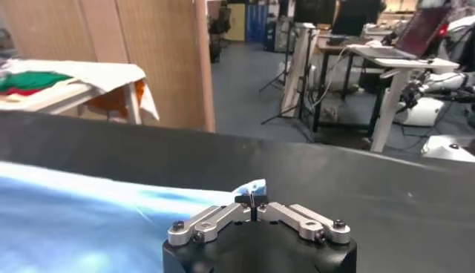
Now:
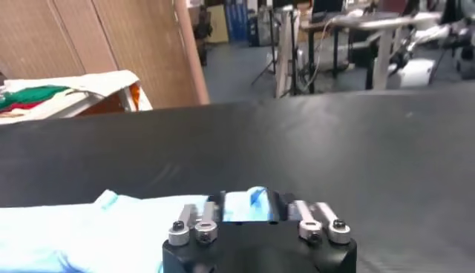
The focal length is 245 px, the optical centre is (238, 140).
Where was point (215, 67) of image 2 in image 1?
[227, 66]
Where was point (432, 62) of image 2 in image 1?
[441, 102]
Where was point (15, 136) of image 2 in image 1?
[5, 128]
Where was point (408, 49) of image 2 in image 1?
[420, 89]
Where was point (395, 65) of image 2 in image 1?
[404, 103]
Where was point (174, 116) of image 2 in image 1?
[169, 141]
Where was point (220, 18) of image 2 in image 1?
[239, 17]
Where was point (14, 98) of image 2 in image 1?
[14, 82]
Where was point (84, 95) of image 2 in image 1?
[86, 87]
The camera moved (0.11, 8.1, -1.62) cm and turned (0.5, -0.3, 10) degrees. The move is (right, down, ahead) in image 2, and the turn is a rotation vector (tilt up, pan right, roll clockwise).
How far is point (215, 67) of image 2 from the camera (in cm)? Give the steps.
Same point in image 1: (227, 66)
Lens distortion: small
Without the rotation = (227, 66) rotated by (-0.5, 0.3, -10) degrees = (216, 71)
Shift in y = 71 − 67 = 4 px, too small to triangulate
Depth ≈ 444.9 cm
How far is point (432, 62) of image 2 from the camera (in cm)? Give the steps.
Same point in image 1: (441, 102)
Lens distortion: small
Without the rotation = (441, 102) rotated by (-0.5, 0.3, -10) degrees = (433, 69)
Shift in y = 69 − 62 = 7 px, too small to triangulate
Depth ≈ 225.0 cm
